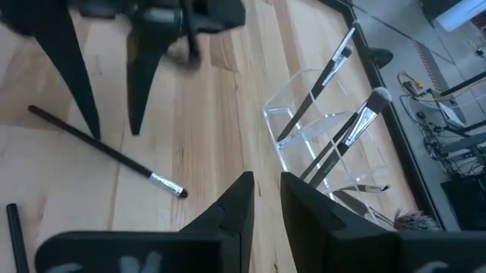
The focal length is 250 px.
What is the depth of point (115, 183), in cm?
19.3
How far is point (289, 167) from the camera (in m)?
0.291
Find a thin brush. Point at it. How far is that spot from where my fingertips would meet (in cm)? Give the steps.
Where the fingertips would meet: pixel (267, 179), depth ≈ 10.9 cm
Thin brush: pixel (323, 80), depth ≈ 32.4 cm
Forward = object depth - fingertip depth = 32.4 - 10.9 = 21.5 cm
Right of the fingertips ≈ 9.4 cm
Down from the fingertips ≈ -9.3 cm
Total distance = √(forward² + right² + down²) = √(21.5² + 9.4² + (-9.3)²) = 25.2 cm
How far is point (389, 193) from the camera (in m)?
0.368
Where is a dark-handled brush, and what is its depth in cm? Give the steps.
Location: (117, 155)
Opposite edges: (30, 105), (187, 196)
Size in pixels = √((187 - 30)² + (196 - 105)²) = 181 px
True size ≈ 13.9 cm
Depth = focal length · true size / size in pixels = 250 · 13.9 / 181 = 19.2 cm
